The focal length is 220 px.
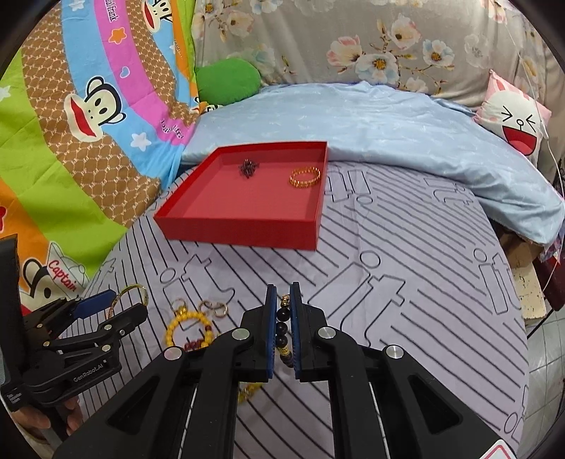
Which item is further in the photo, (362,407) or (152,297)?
(152,297)

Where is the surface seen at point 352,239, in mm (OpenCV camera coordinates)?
(89, 2, 274)

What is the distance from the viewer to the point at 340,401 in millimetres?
44

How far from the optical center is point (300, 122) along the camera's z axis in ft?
1.739

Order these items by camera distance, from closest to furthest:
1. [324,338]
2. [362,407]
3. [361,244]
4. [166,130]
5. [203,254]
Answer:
[362,407]
[324,338]
[361,244]
[203,254]
[166,130]

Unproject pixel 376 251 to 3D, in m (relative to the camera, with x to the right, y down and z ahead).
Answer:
(0.115, 0.017, 0.253)

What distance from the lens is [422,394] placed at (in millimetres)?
44

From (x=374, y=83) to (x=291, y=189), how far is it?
963 millimetres

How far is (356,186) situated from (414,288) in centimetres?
20.4

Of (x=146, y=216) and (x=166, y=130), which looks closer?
(x=146, y=216)

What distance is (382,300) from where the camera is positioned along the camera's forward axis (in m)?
0.209

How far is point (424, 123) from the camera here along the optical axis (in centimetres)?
50.7

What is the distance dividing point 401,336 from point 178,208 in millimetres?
372

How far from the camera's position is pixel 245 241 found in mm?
282

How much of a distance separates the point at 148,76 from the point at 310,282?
2.551 ft

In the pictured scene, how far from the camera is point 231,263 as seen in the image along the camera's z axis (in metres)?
0.272

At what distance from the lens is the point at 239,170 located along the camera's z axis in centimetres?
44.5
